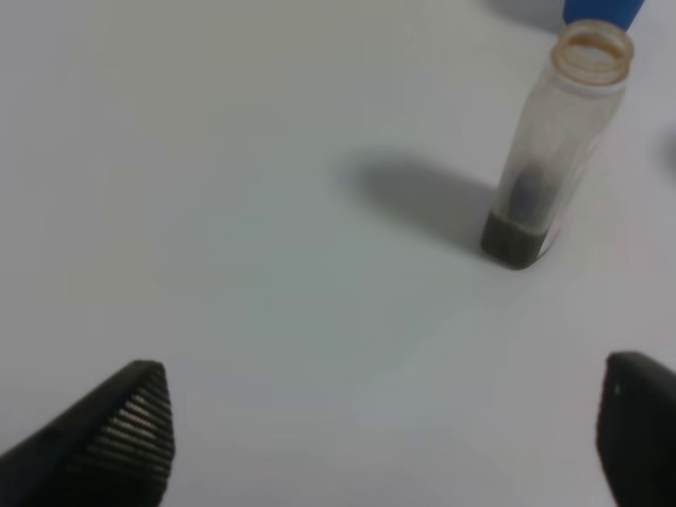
distance from camera to point [479, 216], in m? Just the number. -> 0.393
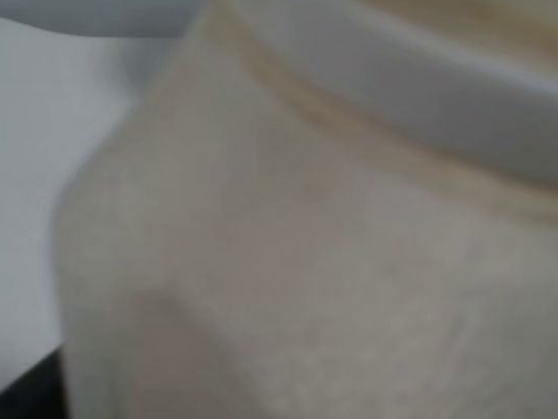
distance from camera to point [73, 162], in m? Just the number. -> 0.250
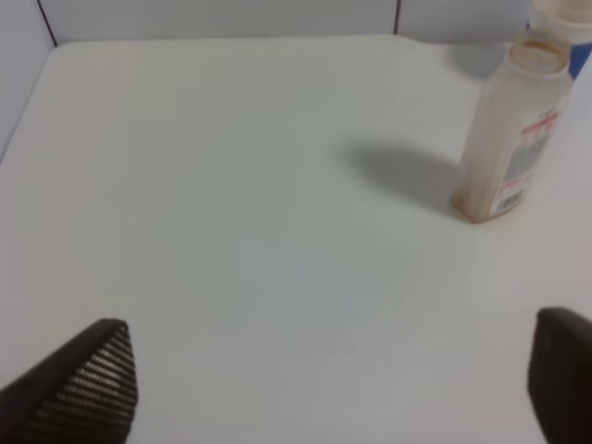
distance from camera to point [200, 67], in m? Just the number. -> 0.685
